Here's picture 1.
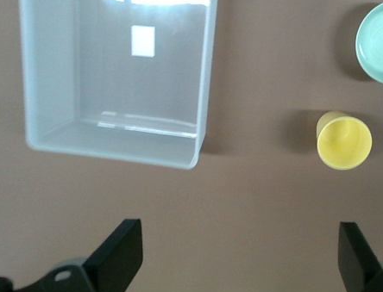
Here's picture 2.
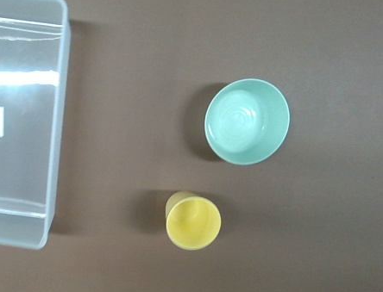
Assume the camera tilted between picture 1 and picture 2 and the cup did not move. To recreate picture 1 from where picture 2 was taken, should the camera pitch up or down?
Down.
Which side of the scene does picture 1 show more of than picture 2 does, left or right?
Left.
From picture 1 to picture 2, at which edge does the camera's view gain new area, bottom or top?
Top.
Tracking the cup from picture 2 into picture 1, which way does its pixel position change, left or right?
Right.
